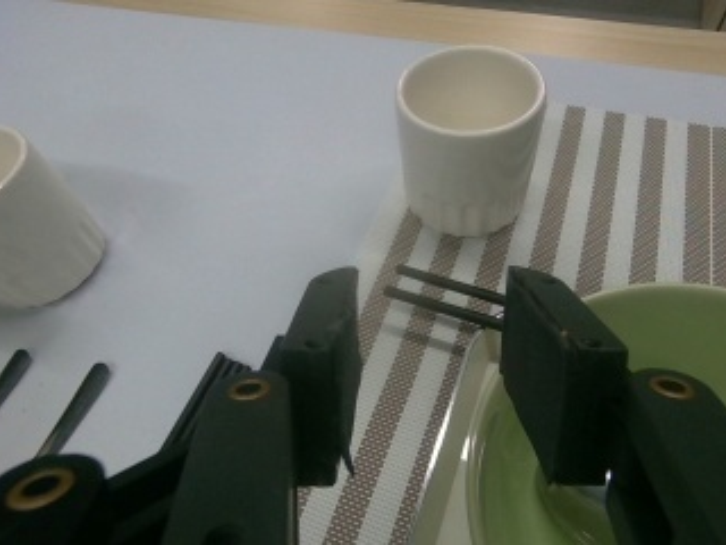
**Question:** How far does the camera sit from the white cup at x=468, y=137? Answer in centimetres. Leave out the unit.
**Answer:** 19.0

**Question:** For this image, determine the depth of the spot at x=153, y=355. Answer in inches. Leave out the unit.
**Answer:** 9.2

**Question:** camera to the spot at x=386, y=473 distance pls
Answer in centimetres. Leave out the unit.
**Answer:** 18.8

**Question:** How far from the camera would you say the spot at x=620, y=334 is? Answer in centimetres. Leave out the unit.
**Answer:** 15.1

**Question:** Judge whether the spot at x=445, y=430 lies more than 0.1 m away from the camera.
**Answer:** yes

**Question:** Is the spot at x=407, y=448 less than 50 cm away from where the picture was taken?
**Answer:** yes

